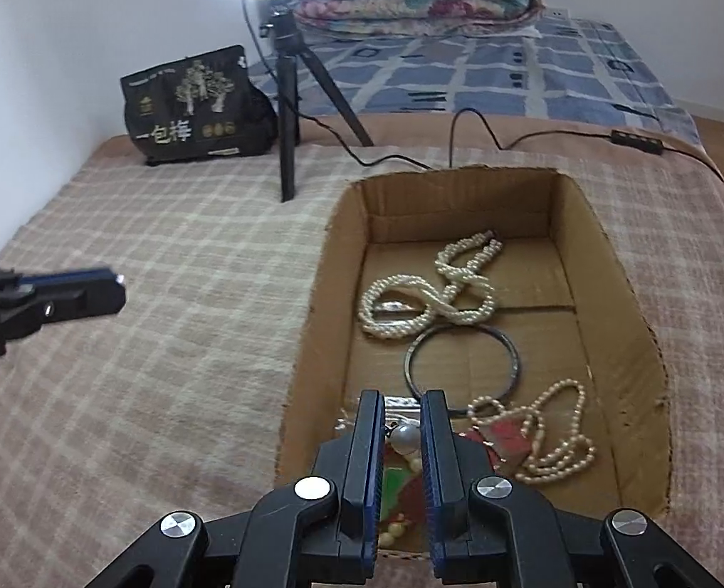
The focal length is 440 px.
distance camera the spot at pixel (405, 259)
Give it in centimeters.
33.9 cm
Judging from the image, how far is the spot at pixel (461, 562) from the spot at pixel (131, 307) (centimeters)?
38.2 cm
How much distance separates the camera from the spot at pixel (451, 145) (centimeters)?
47.5 cm
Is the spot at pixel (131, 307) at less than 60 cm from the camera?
yes
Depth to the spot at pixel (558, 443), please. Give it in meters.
0.210 m
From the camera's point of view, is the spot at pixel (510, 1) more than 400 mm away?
yes
